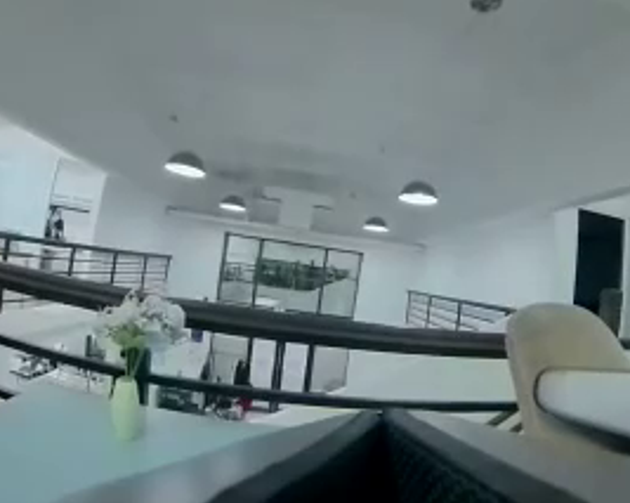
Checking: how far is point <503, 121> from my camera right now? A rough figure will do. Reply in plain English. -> 370 cm, roughly.
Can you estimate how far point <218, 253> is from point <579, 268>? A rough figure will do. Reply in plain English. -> The distance is about 631 cm.
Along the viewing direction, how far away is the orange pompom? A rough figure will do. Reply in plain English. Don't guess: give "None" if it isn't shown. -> None
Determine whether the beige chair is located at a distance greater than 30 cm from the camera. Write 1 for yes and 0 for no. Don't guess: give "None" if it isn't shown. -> 0
